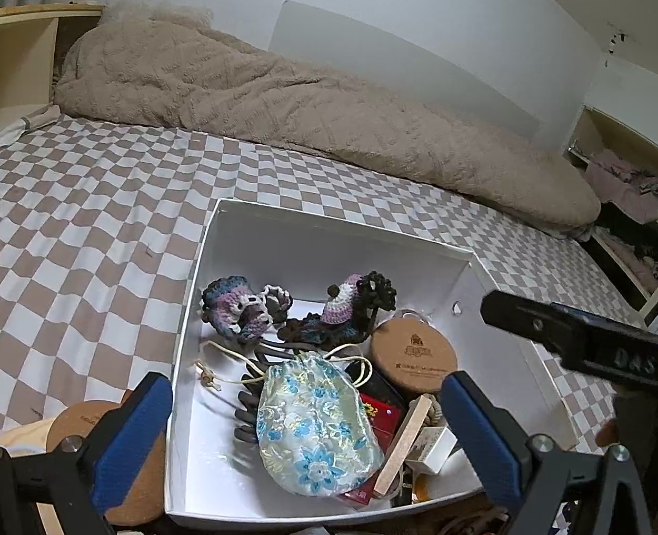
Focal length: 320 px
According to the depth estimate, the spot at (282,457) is 172 millimeters from the camera.
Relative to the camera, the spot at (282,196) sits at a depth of 543 millimeters.
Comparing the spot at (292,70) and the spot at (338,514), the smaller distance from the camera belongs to the spot at (338,514).
